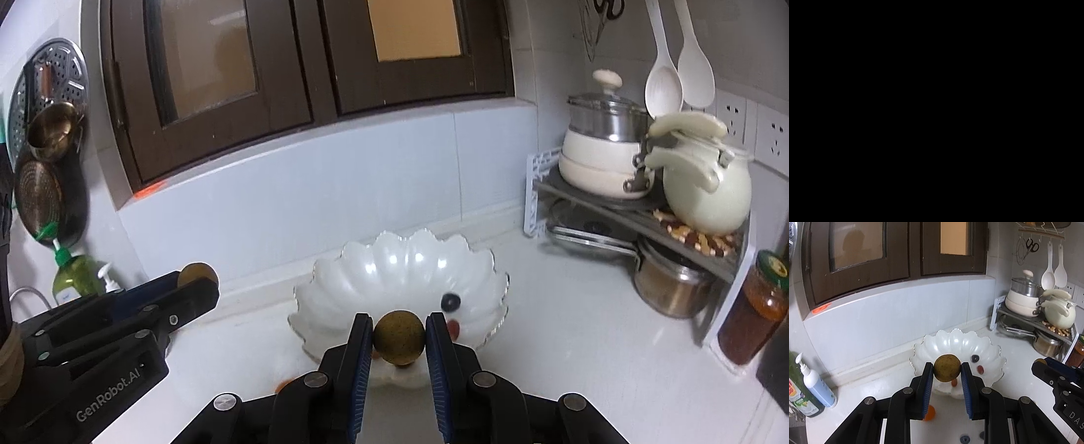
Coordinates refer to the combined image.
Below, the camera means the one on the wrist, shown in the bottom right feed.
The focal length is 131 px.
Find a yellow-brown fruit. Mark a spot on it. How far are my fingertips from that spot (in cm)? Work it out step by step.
Where the fingertips would meet: pixel (946, 366), depth ≈ 13.1 cm
Yellow-brown fruit: pixel (947, 368), depth ≈ 11.4 cm
Forward = object depth - fingertip depth = 11.4 - 13.1 = -1.7 cm
Right of the fingertips ≈ 0.1 cm
Down from the fingertips ≈ -0.3 cm
Total distance = √(forward² + right² + down²) = √((-1.7)² + 0.1² + (-0.3)²) = 1.7 cm
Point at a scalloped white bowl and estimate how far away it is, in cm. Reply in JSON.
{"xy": [993, 346], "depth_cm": 42.4}
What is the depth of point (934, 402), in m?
0.313
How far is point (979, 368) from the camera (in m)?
0.393
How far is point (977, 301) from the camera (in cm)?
55.9
